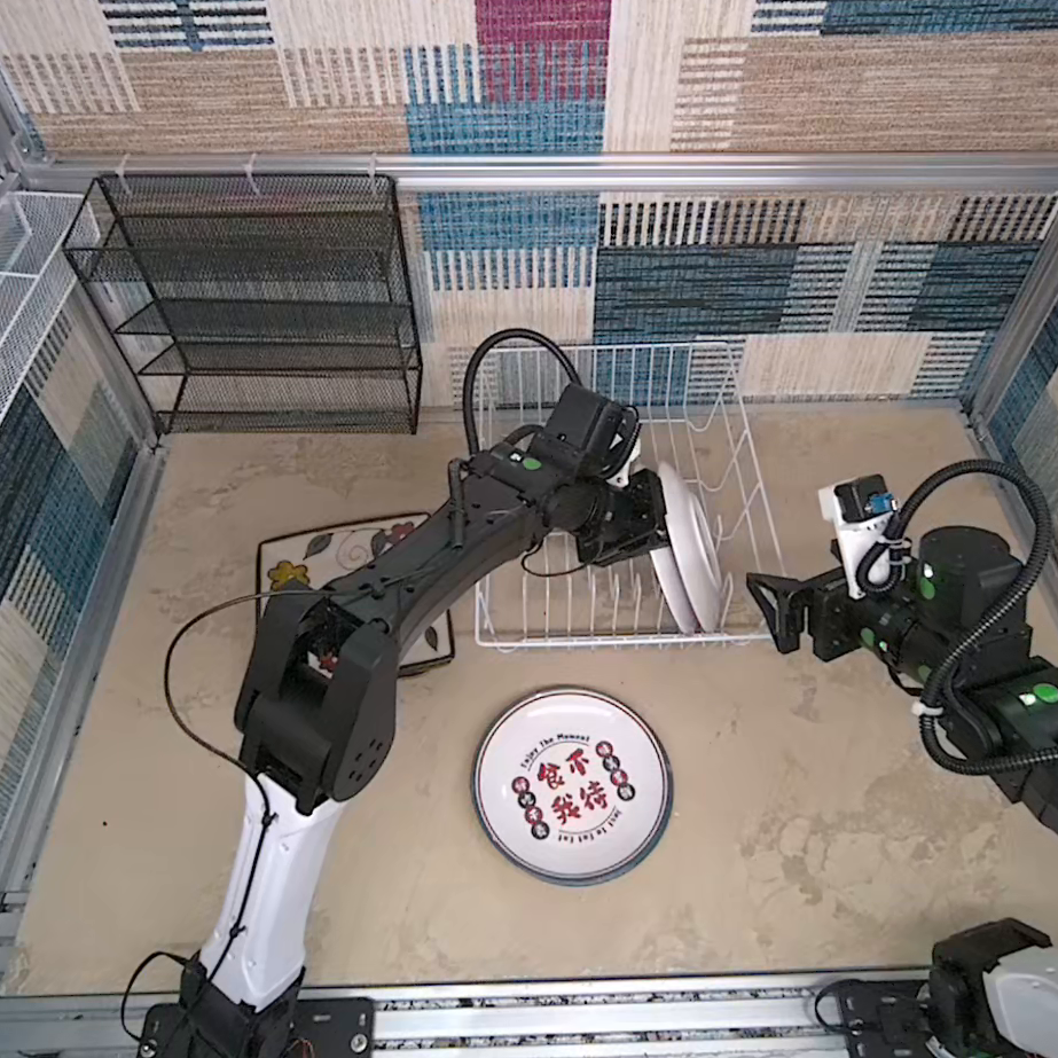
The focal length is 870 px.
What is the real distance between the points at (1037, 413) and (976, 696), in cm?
72.5
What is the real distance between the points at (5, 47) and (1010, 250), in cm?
114.4
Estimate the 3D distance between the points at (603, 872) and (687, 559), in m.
0.314
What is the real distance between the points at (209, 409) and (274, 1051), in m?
0.831
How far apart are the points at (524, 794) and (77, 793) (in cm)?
47.6
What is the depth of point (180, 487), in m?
1.175
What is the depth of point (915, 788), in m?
0.891
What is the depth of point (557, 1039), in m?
0.770
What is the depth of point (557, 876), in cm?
81.4
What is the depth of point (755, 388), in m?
1.252
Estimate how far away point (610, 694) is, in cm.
93.5
